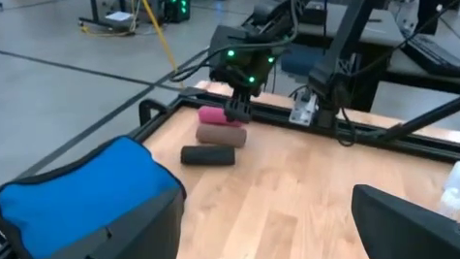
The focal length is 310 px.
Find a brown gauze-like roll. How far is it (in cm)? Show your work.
Location: (225, 136)
Edges: (197, 132), (246, 138)
Apparent span = sqrt((246 - 197)^2 + (138 - 132)^2) = 49 px
Physical span ≈ 10.7 cm
Distance = focal length * physical span / apparent span = 310 * 10.7 / 49 = 67.7 cm
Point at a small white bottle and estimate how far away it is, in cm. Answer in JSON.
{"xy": [453, 200], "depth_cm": 51.4}
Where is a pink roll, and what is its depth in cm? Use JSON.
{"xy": [212, 116], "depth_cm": 72.2}
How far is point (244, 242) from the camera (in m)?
0.479
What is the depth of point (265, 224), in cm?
51.2
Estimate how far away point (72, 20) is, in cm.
463.9
